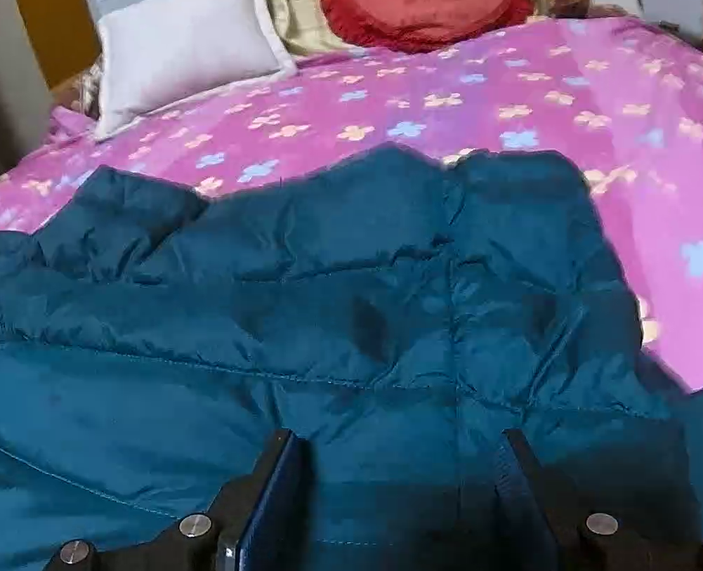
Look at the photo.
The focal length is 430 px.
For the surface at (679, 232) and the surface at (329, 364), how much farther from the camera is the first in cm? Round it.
about 8 cm
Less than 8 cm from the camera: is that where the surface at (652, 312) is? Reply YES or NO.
NO
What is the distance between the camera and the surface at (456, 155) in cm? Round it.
about 35 cm
